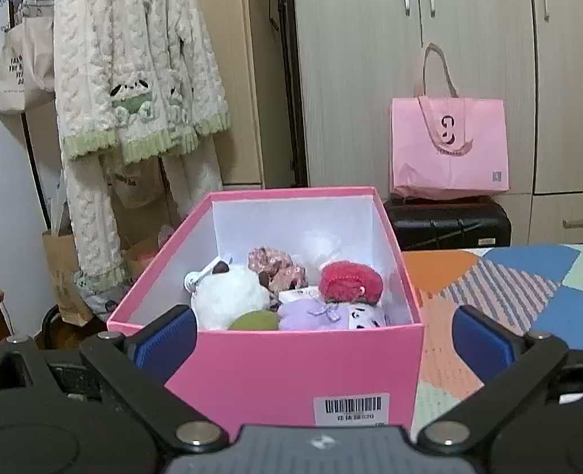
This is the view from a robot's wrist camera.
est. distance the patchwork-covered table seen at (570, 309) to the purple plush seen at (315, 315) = 287 mm
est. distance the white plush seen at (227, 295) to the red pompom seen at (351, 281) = 113 mm
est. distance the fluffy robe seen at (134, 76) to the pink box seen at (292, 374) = 891 mm
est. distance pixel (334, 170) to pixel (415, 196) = 259 mm
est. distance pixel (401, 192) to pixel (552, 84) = 585 mm
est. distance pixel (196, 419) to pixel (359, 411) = 222 mm
